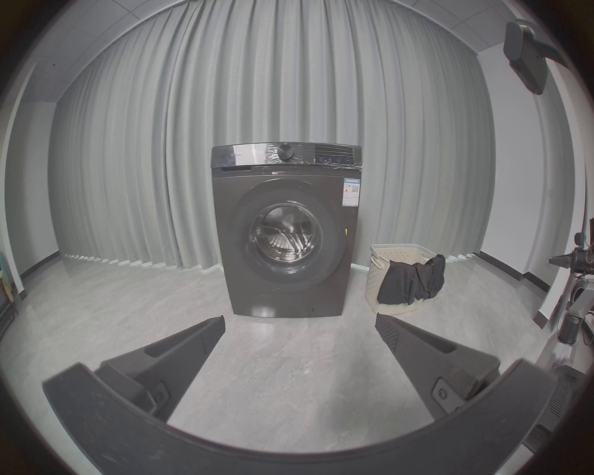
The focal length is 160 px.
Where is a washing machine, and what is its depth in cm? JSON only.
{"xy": [287, 198], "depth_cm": 61.1}
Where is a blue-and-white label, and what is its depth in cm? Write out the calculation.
Position in the image: (351, 187)
Endpoints: (350, 206), (352, 178)
Apparent size = sqrt((352 - 350)^2 + (206 - 178)^2) = 28 px
True size ≈ 10.8 cm
Distance = focal length * true size / apparent size = 160 * 10.8 / 28 = 61.7 cm
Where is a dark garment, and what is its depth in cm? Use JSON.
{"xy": [407, 282], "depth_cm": 67.7}
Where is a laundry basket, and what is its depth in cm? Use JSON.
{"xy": [380, 259], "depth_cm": 77.1}
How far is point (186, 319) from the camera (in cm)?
73.8
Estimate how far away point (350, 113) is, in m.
0.937
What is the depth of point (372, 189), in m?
1.144
